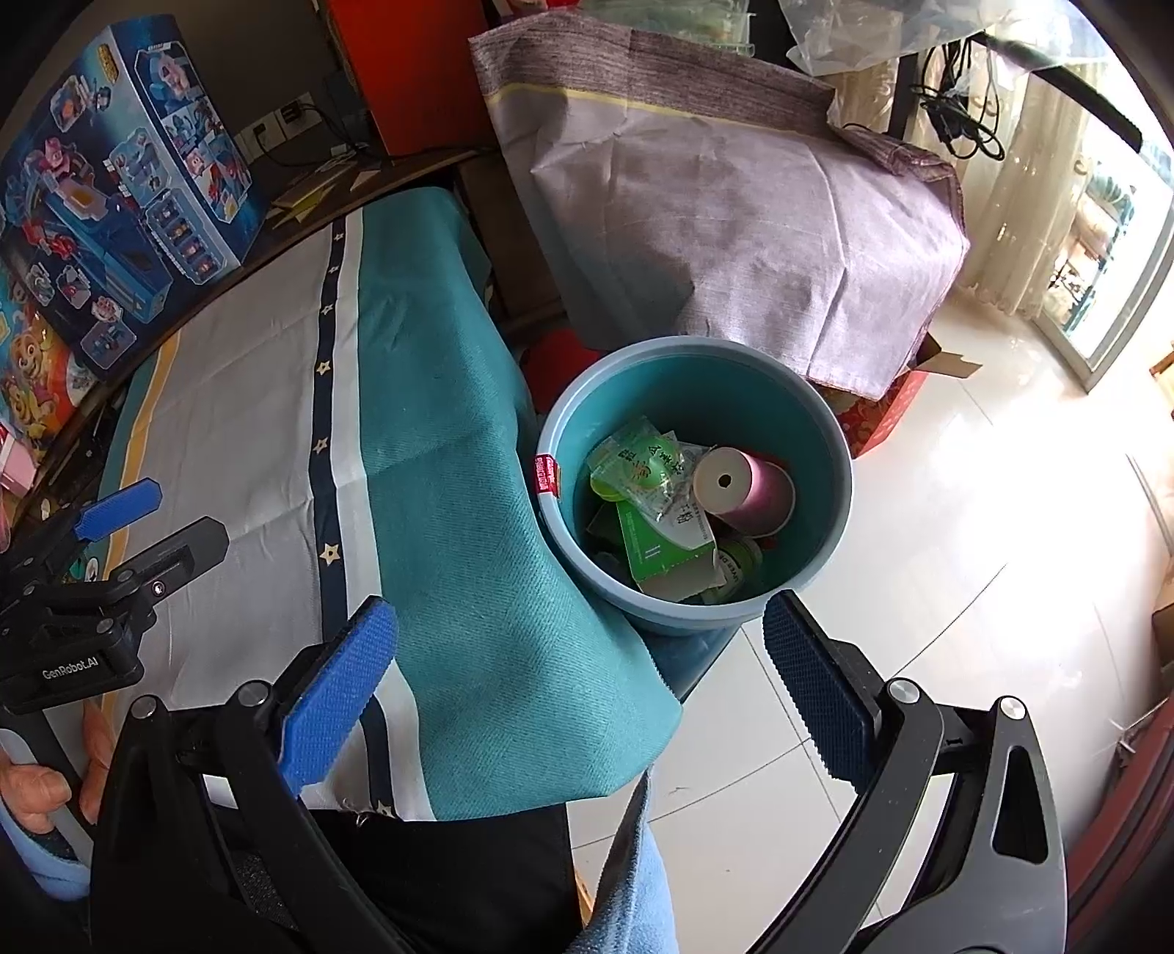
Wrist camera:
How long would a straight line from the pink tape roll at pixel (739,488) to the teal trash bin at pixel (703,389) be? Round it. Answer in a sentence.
The vector from the pink tape roll at pixel (739,488) to the teal trash bin at pixel (703,389) has a length of 4 in.
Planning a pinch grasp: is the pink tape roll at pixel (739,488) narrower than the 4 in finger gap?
Yep.
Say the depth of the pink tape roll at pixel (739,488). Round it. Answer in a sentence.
The depth of the pink tape roll at pixel (739,488) is 13 in.
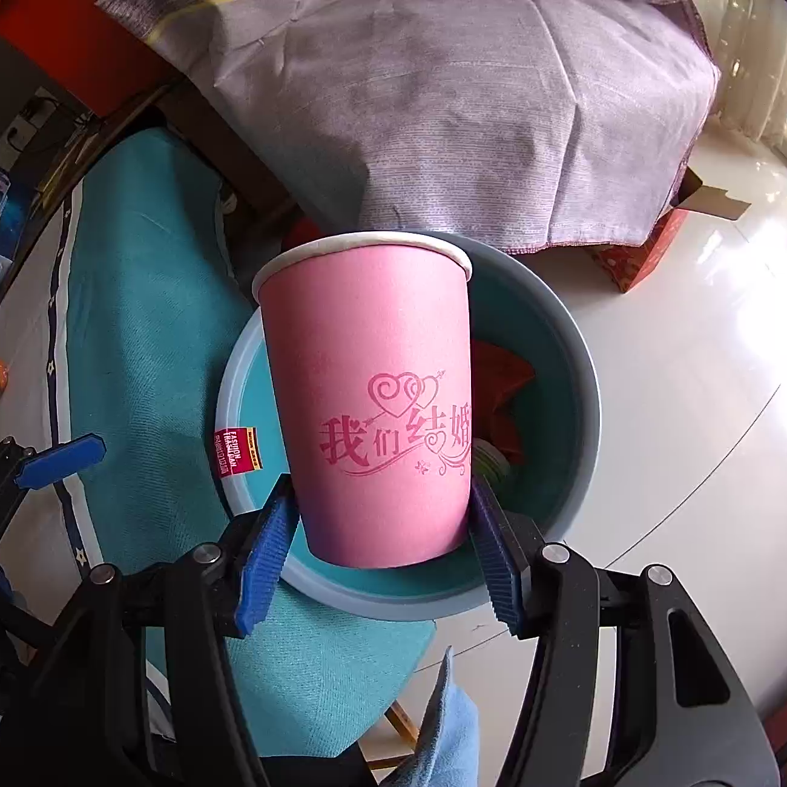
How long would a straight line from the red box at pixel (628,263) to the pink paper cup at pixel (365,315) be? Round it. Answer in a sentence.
The vector from the red box at pixel (628,263) to the pink paper cup at pixel (365,315) has a length of 25 in.
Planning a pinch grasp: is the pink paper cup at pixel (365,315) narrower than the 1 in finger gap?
Nope.
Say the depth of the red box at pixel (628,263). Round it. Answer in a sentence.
The depth of the red box at pixel (628,263) is 20 in.
